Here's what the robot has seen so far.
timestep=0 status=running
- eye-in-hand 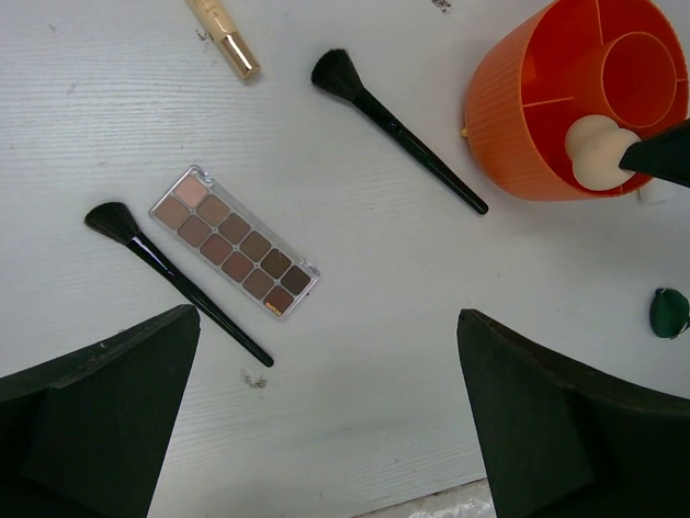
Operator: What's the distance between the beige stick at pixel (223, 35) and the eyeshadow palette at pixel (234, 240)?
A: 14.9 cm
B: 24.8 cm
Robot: A
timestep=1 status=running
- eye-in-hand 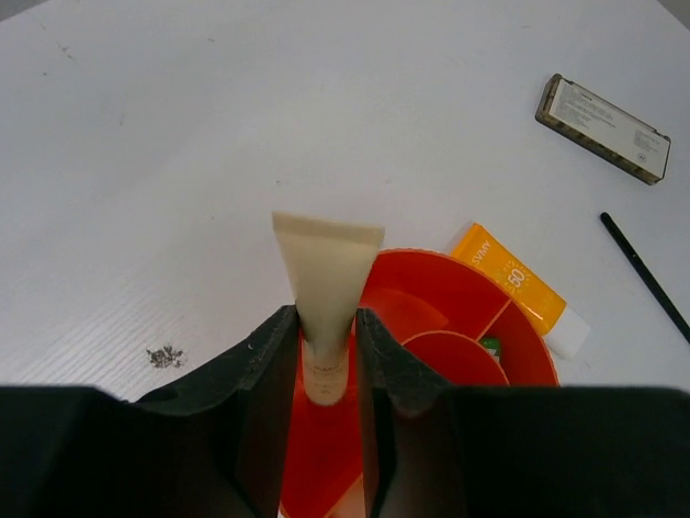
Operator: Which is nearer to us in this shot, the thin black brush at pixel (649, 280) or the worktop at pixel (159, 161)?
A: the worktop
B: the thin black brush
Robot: A
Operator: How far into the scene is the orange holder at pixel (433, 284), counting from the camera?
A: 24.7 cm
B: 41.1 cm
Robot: A
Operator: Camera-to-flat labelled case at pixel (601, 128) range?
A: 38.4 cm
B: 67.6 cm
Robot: A
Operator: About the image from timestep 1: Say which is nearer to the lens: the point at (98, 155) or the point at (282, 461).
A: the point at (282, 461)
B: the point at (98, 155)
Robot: A
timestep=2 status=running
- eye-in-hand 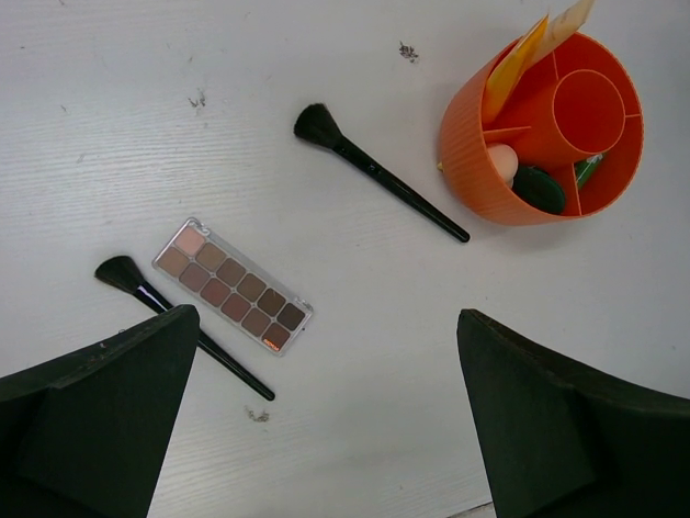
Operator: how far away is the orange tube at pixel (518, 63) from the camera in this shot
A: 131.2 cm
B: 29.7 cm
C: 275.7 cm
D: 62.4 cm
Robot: B
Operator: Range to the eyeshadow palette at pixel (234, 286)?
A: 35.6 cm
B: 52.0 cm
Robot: A
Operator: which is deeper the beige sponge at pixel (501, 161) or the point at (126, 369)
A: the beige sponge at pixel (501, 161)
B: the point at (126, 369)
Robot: A
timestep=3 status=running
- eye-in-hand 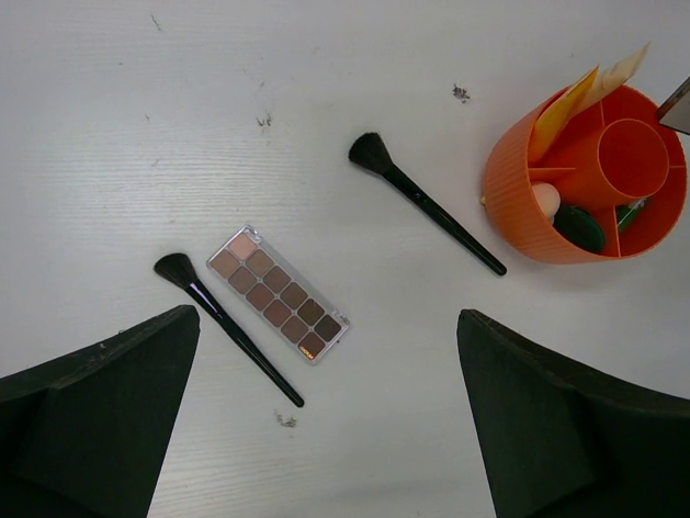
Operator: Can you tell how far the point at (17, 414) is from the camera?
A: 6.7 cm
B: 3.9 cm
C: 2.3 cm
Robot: A
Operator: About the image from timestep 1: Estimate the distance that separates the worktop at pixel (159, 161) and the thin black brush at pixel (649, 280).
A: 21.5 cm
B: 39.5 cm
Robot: B
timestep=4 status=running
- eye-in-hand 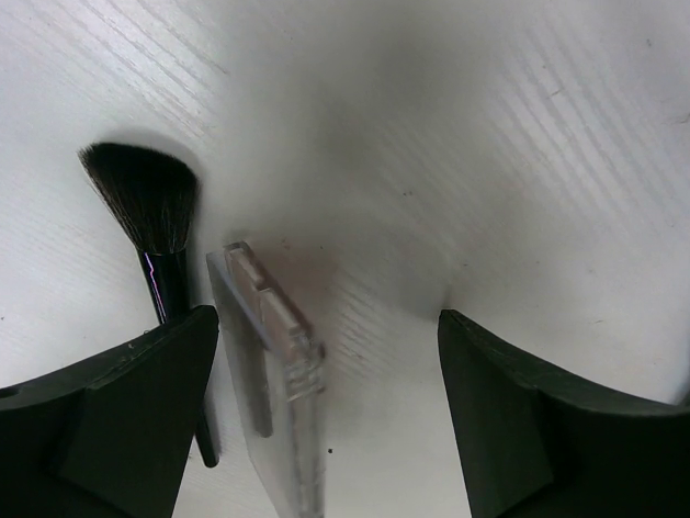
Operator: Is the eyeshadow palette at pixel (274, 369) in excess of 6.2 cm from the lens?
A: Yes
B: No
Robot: A
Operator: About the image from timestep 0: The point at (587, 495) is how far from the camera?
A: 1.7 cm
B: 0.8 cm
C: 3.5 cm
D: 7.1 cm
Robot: D
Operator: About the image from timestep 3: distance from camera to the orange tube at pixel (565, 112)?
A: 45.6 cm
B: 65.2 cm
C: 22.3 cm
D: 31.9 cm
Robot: D
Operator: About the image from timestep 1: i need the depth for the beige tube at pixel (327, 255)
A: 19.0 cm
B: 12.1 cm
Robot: B
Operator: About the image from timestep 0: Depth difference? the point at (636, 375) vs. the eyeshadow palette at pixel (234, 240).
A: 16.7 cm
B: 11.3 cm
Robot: B
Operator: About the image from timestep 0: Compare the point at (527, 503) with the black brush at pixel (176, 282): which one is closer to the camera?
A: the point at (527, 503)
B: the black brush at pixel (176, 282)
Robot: A
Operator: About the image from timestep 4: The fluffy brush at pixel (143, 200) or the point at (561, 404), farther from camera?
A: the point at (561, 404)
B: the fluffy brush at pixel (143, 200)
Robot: B
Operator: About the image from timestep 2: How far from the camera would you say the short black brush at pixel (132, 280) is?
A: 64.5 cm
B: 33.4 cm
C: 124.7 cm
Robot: B
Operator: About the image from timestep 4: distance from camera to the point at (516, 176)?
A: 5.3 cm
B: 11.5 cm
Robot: B
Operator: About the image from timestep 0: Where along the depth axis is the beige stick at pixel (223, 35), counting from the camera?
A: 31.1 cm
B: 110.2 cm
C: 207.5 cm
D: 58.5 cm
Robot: A
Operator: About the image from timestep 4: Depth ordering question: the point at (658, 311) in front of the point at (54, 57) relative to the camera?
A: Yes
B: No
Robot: B
